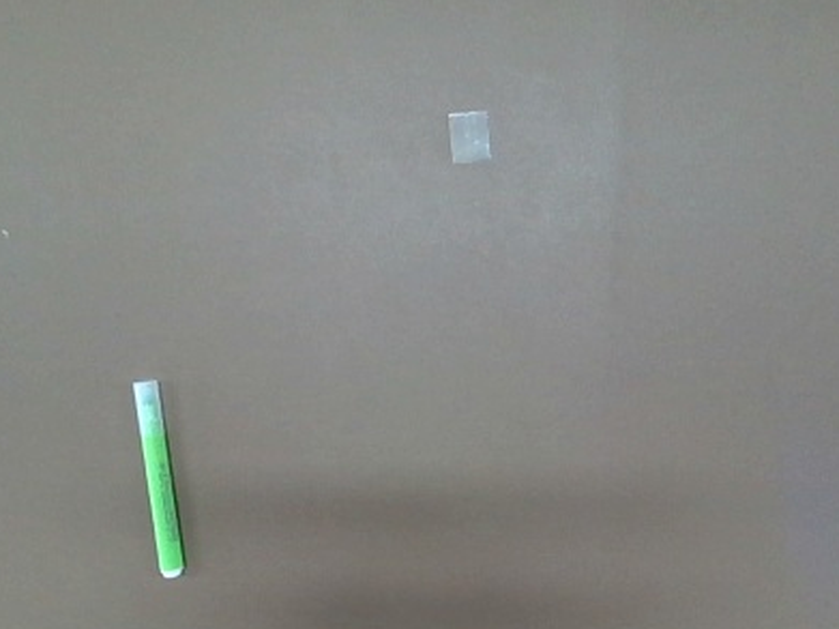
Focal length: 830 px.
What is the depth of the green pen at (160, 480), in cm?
55.6
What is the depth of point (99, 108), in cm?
51.8
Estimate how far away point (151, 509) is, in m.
0.56
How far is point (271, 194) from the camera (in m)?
0.52
